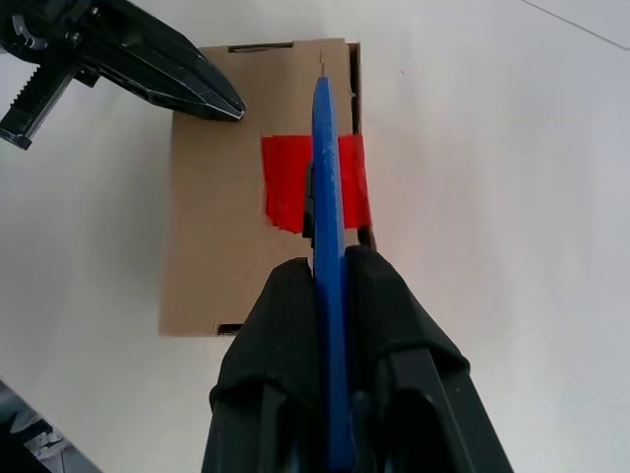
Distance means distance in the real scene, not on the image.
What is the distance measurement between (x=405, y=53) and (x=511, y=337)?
208 mm

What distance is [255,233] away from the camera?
0.513 ft

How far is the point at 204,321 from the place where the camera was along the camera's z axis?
0.147m

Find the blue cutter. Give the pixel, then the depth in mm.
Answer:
(325, 168), 93 mm

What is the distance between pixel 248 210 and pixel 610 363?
0.233 metres

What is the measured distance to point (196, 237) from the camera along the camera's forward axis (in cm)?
15.7

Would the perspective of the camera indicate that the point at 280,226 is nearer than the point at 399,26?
Yes

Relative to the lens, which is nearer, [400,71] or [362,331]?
[362,331]

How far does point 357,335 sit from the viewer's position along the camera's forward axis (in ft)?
0.215

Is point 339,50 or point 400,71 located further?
point 400,71

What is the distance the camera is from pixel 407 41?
0.285 meters

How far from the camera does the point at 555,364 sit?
0.231 meters

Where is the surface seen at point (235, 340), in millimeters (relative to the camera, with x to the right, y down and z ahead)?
(-13, 18, 67)

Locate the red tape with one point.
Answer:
[285,188]

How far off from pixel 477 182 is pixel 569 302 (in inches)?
3.65

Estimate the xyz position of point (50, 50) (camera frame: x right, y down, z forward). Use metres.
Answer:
(-0.101, -0.072, 0.150)

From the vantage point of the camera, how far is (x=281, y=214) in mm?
157

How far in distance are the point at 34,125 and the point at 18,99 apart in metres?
0.011

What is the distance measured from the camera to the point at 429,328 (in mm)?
64
